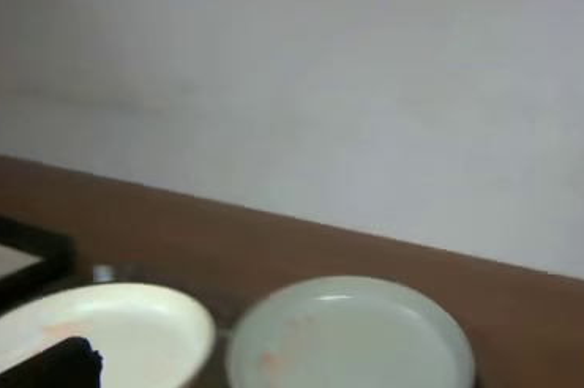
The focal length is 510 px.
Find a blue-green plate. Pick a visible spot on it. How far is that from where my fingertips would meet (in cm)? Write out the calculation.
Where the fingertips would meet: pixel (339, 366), depth ≈ 9.5 cm
Blue-green plate: pixel (349, 366), depth ≈ 42.1 cm
Forward = object depth - fingertip depth = 42.1 - 9.5 = 32.6 cm
Right of the fingertips ≈ 0.7 cm
Down from the fingertips ≈ 12.1 cm
Straight-line distance = sqrt(forward^2 + right^2 + down^2) = sqrt(32.6^2 + 0.7^2 + 12.1^2) = 34.8 cm
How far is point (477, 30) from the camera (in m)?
0.57
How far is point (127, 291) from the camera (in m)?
0.48
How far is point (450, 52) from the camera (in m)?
0.59
